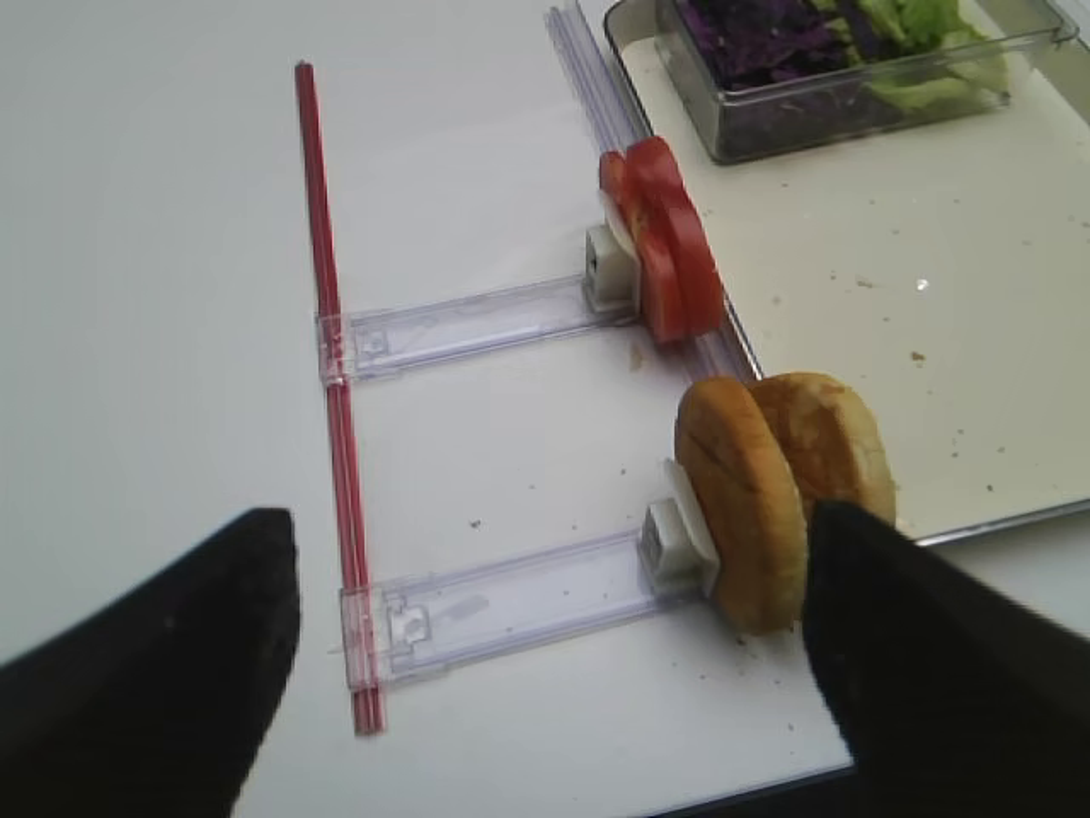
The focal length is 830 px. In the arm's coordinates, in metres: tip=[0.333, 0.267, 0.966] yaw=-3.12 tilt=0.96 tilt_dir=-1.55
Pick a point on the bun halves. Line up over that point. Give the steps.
Bun halves: at (777, 495)
Spot straight below the gripper: (552, 778)
Offset right in the picture ≈ 0.069 m
Offset up in the picture ≈ 0.064 m
Picture right, in the arm's axes = (cos(yaw), sin(yaw)) = (cos(-3.12), sin(-3.12)) = (-1.000, -0.022)
Picture up, in the arm's axes = (-sin(yaw), cos(yaw)) = (0.022, -1.000)
Move = offset right × picture right + offset up × picture up = 0.069 × (-1.000, -0.022) + 0.064 × (0.022, -1.000) = (-0.068, -0.066) m
New position = tip + move = (0.333, 0.267) + (-0.068, -0.066) = (0.265, 0.201) m
Length of the move = √((-0.068)² + (-0.066)²) = 0.095 m
Lined up to begin with (within 0.02 m)? 0.095 ≥ 0.02, so no
